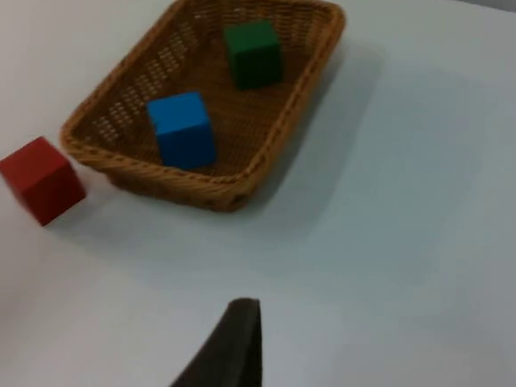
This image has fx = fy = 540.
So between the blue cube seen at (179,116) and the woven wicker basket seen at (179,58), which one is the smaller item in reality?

The blue cube.

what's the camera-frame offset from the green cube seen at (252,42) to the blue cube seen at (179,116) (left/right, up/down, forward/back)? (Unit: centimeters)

6.2 cm to the left / 8.6 cm down / 7.0 cm back.

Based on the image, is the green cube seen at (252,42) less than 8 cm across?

Yes.

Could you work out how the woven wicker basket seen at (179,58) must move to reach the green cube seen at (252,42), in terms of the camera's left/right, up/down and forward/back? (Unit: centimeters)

8.5 cm to the right / 0.4 cm up / 5.2 cm back.

